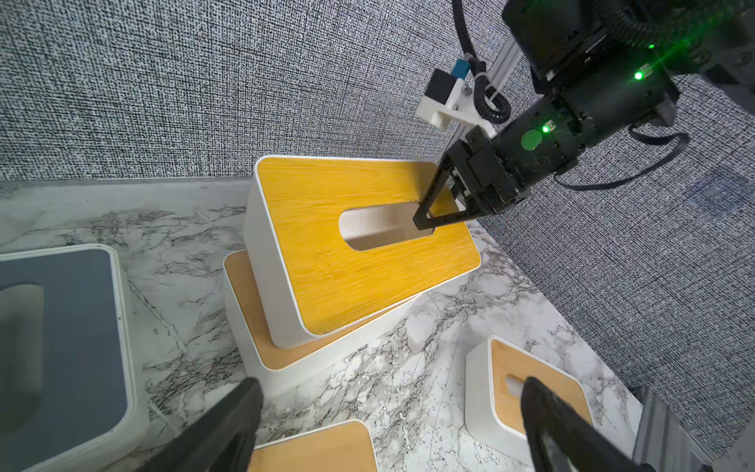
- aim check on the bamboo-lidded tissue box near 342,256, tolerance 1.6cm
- No
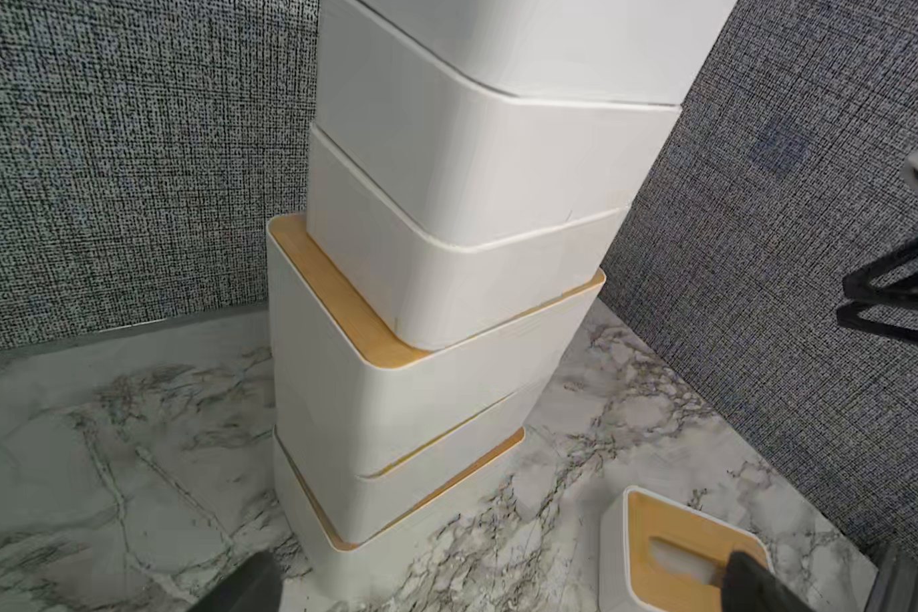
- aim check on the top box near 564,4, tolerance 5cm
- No
